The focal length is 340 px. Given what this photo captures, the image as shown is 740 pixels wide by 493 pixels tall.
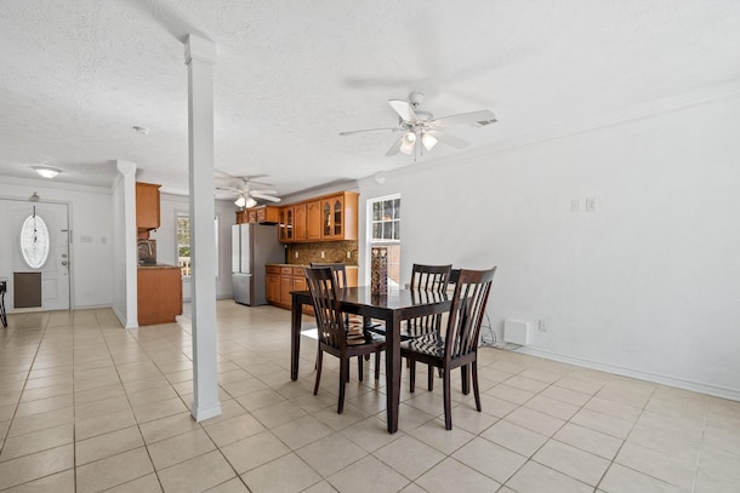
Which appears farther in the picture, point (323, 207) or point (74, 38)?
point (323, 207)

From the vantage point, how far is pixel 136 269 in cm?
502

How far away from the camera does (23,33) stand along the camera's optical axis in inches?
80.1

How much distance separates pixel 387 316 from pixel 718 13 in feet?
8.30

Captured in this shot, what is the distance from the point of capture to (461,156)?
4467mm

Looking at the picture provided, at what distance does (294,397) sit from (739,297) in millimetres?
3515

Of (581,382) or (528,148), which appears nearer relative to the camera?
(581,382)

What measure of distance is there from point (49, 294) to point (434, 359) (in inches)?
292

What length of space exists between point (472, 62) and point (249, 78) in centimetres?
162

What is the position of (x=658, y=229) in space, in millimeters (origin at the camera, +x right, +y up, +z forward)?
(2507, 147, 3012)

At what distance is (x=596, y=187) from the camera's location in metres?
3.37

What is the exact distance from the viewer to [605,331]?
330 centimetres

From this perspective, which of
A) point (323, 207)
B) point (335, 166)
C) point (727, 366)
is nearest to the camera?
point (727, 366)

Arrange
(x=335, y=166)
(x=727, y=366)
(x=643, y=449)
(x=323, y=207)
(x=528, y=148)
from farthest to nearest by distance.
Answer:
(x=323, y=207) > (x=335, y=166) > (x=528, y=148) > (x=727, y=366) > (x=643, y=449)

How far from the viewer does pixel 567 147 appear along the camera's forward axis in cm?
357

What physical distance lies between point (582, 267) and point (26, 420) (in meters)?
4.67

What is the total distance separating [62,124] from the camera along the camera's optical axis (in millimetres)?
3428

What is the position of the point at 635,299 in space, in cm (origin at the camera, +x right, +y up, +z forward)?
(240, -48, 313)

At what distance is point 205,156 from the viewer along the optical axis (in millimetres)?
2271

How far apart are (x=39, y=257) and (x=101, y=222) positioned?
1.11 meters

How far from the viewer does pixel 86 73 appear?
2.49 metres

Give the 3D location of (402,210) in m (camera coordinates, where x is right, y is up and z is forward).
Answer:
(0.49, 0.56, 5.30)

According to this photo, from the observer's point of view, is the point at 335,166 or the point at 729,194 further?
the point at 335,166
